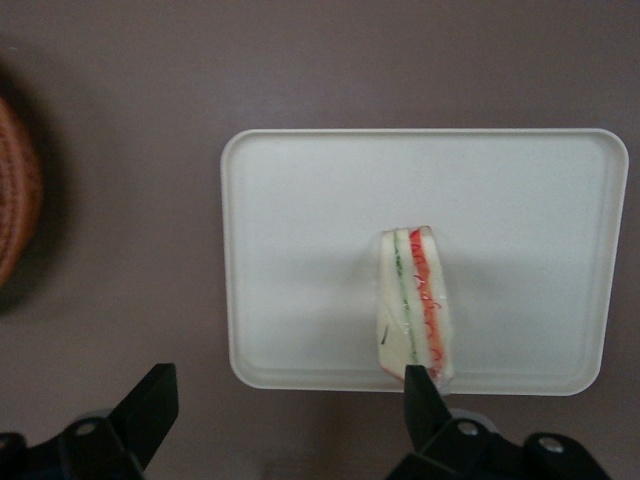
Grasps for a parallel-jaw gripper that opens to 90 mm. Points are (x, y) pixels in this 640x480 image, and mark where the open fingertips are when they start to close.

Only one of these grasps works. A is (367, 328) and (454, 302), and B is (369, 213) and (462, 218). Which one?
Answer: A

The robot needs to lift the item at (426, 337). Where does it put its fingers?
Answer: [[368, 309], [454, 300]]

